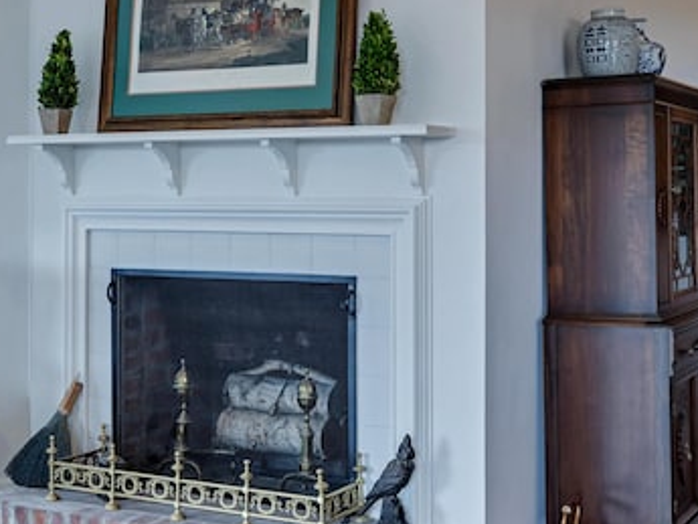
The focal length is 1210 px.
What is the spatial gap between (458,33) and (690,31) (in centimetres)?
210

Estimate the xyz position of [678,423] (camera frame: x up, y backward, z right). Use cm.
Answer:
(-52, -407, 107)

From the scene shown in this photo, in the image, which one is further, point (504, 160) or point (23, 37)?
point (23, 37)

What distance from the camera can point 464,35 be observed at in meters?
3.65

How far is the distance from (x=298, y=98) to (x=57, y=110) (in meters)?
0.92

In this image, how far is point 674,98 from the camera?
416 cm

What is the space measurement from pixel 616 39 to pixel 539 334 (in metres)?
1.01

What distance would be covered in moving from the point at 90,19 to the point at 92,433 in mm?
1494

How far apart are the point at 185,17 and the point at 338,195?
2.71ft

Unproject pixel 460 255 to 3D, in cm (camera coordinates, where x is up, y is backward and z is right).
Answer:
(2, -369, 33)

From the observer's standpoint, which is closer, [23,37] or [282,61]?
[282,61]

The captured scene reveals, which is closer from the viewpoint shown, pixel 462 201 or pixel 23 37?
pixel 462 201

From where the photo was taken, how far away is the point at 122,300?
4249 millimetres

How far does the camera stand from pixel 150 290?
13.9 ft

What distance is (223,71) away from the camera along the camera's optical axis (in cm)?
394

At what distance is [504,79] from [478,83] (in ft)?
0.56

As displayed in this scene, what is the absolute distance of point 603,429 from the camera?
4.00 meters

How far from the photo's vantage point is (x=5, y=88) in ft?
15.0

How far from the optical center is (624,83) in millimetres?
3940

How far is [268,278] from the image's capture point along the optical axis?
13.1ft

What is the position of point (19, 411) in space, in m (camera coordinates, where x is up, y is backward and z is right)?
(-0.58, -4.60, -1.28)
